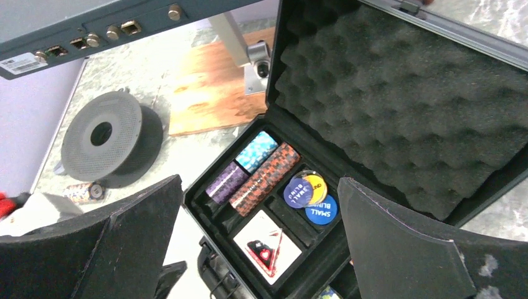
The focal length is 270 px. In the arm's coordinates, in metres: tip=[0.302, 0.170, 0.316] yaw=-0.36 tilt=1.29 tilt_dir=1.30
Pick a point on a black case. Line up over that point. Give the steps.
Black case: at (321, 268)
Going straight down, the gripper lands at: (325, 233)
Error right in the image ~ -0.012 m
Error up in the image ~ -0.047 m
Image right, in the arm's axes = (cos(yaw), sin(yaw)) = (cos(-0.36), sin(-0.36)) = (0.936, -0.352)
Image up, in the arm's axes = (-sin(yaw), cos(yaw)) = (0.352, 0.936)
Move = error right * image right + error up * image up = -0.012 * (0.936, -0.352) + (-0.047) * (0.352, 0.936) = (-0.028, -0.040) m
Goal = tip + move = (0.302, 0.170) + (-0.028, -0.040) = (0.274, 0.130) m
Distance to move = sqrt((-0.028)**2 + (-0.040)**2) = 0.049 m
Lined up before moving (within 0.02 m)? 0.049 >= 0.02, so no
